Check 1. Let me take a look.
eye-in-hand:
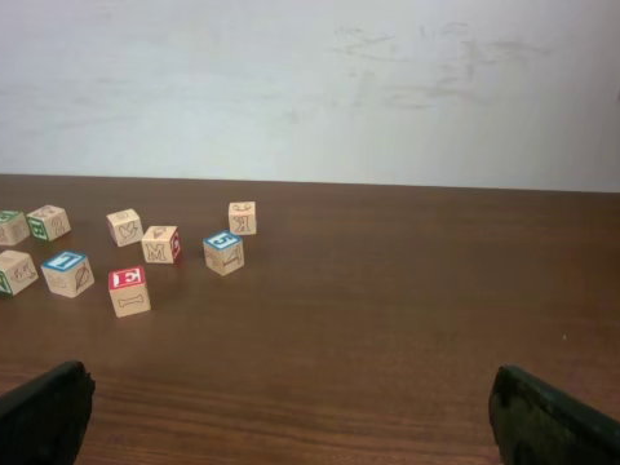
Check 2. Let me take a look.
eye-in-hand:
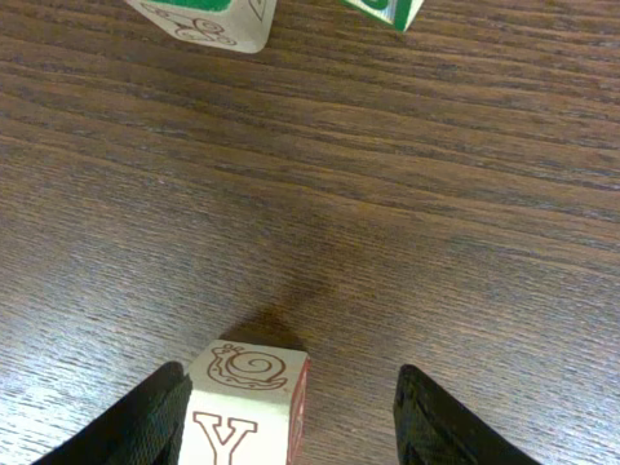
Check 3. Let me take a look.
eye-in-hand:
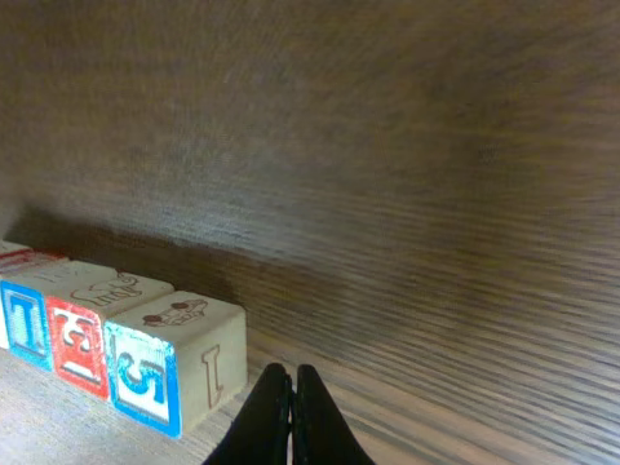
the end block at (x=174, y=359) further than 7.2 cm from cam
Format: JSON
{"answer": true}
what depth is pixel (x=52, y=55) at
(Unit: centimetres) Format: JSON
{"answer_cm": 15.8}
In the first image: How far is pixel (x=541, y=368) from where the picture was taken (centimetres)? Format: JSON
{"answer_cm": 32.4}
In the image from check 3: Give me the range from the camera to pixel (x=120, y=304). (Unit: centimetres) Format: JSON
{"answer_cm": 12.4}
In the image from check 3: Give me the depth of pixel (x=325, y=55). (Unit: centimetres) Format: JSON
{"answer_cm": 10.6}
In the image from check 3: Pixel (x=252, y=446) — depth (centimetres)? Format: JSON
{"answer_cm": 5.9}
